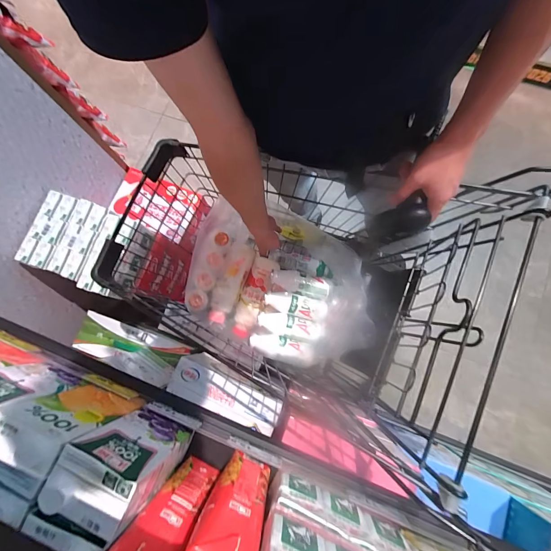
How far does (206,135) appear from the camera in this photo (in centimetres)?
35.8

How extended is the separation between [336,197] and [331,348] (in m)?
0.323

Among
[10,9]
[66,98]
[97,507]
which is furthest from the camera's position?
[66,98]

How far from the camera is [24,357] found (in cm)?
48.7

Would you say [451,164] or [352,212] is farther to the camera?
[352,212]

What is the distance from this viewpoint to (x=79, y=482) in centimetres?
30.7

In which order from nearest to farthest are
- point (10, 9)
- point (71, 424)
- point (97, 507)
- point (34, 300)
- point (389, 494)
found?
point (97, 507) → point (71, 424) → point (389, 494) → point (10, 9) → point (34, 300)

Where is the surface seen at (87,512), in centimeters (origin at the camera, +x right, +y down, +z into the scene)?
(-19.0, 23.9, 30.1)

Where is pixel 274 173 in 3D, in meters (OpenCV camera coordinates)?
(-0.001, -0.201, 0.585)

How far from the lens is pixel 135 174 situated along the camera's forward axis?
1030 millimetres

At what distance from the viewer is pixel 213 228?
0.699 metres

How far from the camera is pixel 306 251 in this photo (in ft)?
2.737

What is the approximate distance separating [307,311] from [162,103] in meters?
1.351

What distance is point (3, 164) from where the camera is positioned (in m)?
0.641

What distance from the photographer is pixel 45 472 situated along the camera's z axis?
309 millimetres

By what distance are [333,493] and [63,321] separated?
3.087 feet

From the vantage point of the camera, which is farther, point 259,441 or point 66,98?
point 66,98

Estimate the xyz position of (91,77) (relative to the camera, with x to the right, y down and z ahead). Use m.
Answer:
(-1.058, -1.144, 1.717)

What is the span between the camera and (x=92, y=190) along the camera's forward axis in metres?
0.902

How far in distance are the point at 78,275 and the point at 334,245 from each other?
626 mm

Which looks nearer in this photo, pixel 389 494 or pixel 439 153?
pixel 439 153

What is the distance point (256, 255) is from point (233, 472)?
18.01 inches

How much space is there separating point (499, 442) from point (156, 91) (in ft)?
6.834
